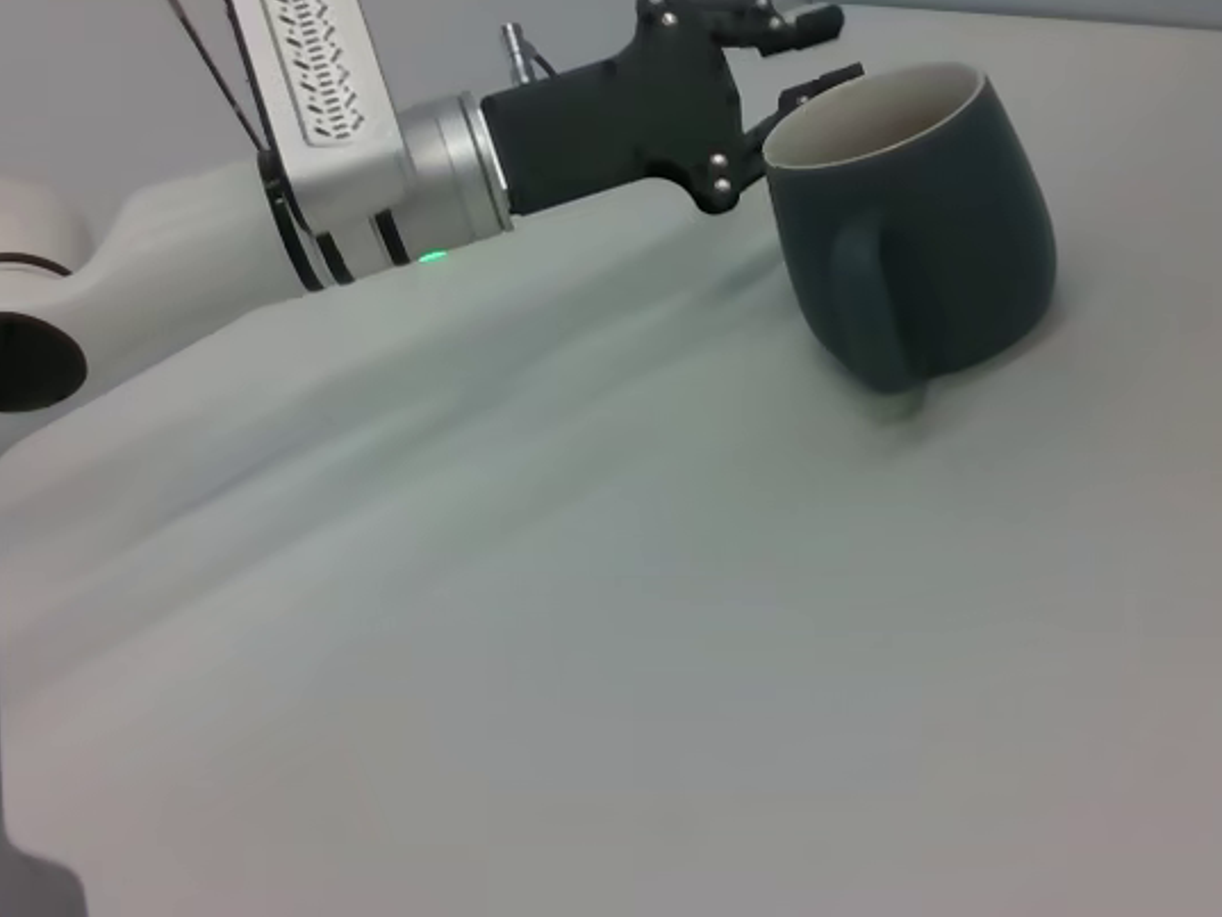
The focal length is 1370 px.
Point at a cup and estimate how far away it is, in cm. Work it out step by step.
Location: (915, 235)
Edges: (788, 271), (1035, 176)
Apparent size = √((1035 − 788)² + (271 − 176)²) = 265 px
Actual size ≈ 8.9 cm
Distance from the camera = focal length × actual size ÷ apparent size = 1370 × 8.9 ÷ 265 = 46.0 cm
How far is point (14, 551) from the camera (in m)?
0.677
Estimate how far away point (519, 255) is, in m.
0.755
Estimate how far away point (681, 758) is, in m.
0.374
